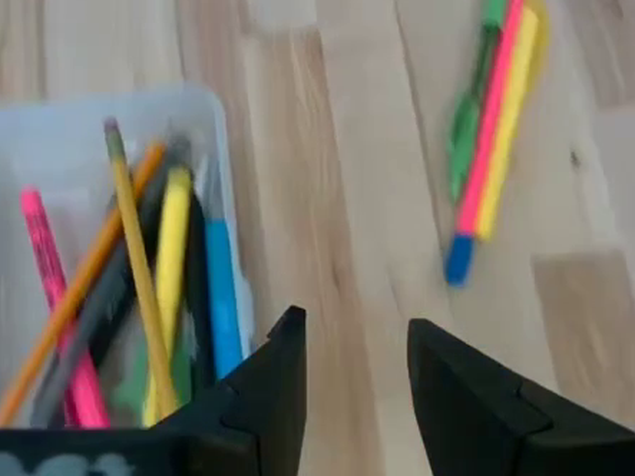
* **EE-frame vertical error the yellow pencil located at <159, 364> (cm):** down 5.6
* **the yellow pencil located at <159, 364> sideways correction (cm):** left 8.1
* **forward distance from fingertips along the gripper's axis to the yellow pencil located at <159, 364> (cm):** 7.9
